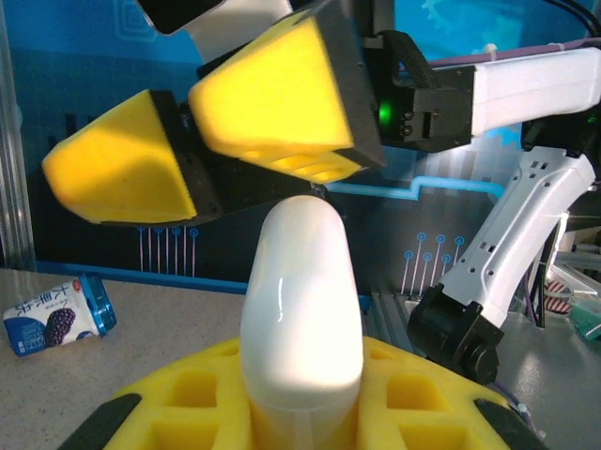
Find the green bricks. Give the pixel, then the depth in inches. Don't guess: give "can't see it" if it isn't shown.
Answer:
can't see it
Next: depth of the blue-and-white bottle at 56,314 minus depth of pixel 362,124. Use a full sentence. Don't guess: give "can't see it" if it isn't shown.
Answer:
The front-to-back separation from pixel 362,124 back to the blue-and-white bottle at 56,314 is 14.2 inches.
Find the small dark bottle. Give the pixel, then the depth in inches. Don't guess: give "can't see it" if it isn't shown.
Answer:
can't see it
